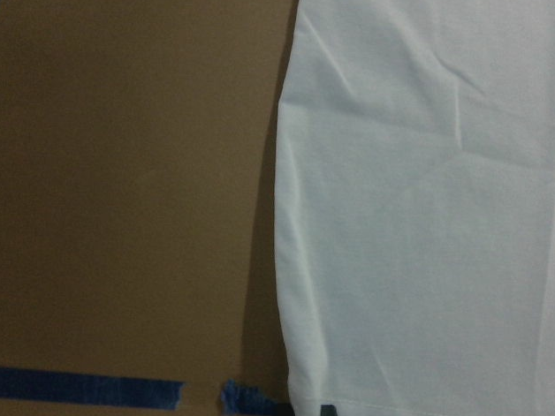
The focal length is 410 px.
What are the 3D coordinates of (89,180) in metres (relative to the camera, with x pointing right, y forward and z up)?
(-0.068, 0.150, 0.010)

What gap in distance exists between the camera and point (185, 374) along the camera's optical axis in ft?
0.497

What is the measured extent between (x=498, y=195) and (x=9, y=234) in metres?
0.205

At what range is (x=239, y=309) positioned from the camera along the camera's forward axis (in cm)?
15.9

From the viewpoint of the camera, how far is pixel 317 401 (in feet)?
0.532

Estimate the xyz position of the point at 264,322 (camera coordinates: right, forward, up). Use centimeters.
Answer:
(-0.5, 16.1, -4.5)

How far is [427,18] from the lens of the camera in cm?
19.4

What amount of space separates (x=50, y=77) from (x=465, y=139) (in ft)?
0.580

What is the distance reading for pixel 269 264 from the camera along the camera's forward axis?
16.3cm

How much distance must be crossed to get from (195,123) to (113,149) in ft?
0.106

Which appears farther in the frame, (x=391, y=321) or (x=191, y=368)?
(x=391, y=321)

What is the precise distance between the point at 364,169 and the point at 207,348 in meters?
0.098

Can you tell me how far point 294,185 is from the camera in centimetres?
16.9

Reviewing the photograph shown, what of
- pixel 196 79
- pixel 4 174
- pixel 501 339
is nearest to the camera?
pixel 4 174

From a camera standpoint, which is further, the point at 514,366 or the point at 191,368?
the point at 514,366

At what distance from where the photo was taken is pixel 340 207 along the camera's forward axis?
0.173m

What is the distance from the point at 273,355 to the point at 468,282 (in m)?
0.095

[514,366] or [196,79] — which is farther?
[514,366]

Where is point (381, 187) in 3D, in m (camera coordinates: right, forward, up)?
(0.045, 0.179, 0.009)

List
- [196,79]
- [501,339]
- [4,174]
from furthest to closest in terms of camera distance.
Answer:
[501,339]
[196,79]
[4,174]

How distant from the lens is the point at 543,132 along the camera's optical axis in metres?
0.205

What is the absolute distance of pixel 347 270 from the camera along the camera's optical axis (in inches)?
6.75

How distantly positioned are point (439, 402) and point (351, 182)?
0.336 feet
